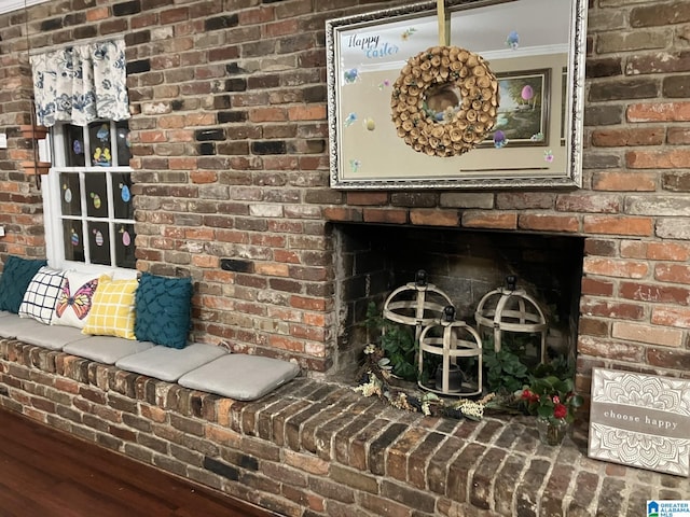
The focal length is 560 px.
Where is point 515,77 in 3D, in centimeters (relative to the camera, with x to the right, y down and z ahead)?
(60, -64, 197)

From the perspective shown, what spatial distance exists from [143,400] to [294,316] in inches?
32.6

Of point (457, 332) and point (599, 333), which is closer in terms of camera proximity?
point (599, 333)

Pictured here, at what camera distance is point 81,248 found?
12.3ft

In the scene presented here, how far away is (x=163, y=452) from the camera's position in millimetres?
2676

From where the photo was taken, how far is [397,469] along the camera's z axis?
1976 millimetres

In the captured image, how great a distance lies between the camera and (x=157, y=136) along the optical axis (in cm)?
300

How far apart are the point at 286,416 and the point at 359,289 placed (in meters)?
0.77

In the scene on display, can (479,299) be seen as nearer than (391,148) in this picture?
No

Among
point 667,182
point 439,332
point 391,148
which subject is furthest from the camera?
point 439,332

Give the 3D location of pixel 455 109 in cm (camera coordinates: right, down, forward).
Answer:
(41, -56, 207)

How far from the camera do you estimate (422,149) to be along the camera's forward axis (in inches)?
84.9

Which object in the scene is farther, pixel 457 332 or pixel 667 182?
pixel 457 332

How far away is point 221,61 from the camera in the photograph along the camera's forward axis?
2705 mm

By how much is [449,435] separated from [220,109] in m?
1.85

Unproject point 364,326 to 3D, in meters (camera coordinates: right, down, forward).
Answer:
(0.10, 0.35, 2.84)

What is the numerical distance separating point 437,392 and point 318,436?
1.79 feet

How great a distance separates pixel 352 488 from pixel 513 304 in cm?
114

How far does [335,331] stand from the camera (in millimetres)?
2656

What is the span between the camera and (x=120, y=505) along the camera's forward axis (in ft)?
7.83

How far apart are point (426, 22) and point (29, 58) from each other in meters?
2.70

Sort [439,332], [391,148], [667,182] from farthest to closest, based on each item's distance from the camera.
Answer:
1. [439,332]
2. [391,148]
3. [667,182]

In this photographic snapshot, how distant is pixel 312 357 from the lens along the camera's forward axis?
264 centimetres
